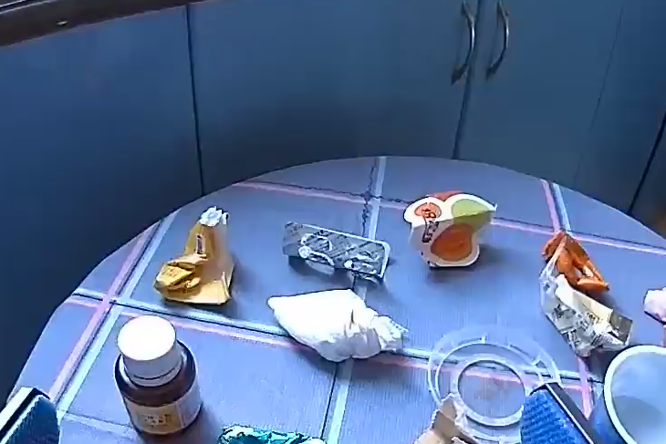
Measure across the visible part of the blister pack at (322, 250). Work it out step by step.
True size ≈ 7.5 cm
Opposite edges: (283, 240), (386, 267)
Size in the image = √((386 - 283)² + (267 - 240)²) = 106 px
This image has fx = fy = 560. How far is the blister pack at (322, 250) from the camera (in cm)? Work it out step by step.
Depth = focal length × true size / size in the image = 560 × 7.5 / 106 = 39.6 cm
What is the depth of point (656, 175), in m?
1.206
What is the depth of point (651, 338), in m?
0.351
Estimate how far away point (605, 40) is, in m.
0.784
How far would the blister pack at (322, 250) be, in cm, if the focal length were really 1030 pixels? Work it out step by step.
Depth = focal length × true size / size in the image = 1030 × 7.5 / 106 = 72.9 cm
